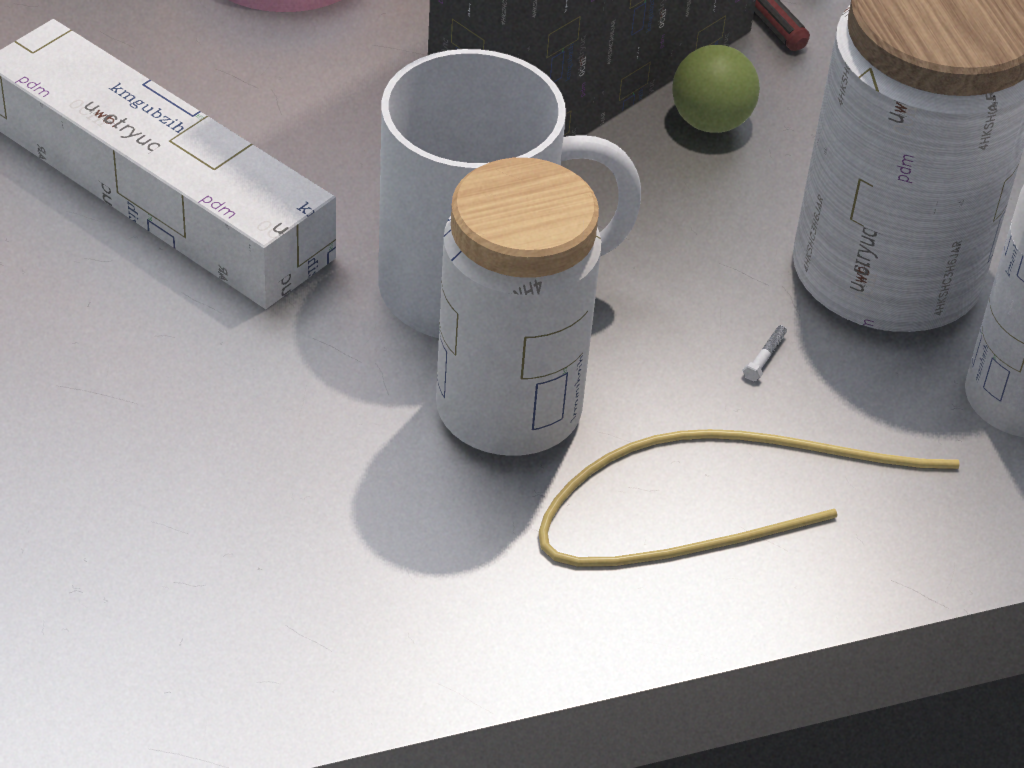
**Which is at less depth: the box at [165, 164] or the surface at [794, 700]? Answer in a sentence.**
Checking the box at [165, 164] against the surface at [794, 700], the one with less depth is the surface at [794, 700].

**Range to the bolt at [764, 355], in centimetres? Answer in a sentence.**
The bolt at [764, 355] has a depth from the camera of 102.1 centimetres.

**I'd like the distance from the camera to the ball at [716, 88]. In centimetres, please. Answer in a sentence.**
The distance between the lens and the ball at [716, 88] is 110.3 centimetres.

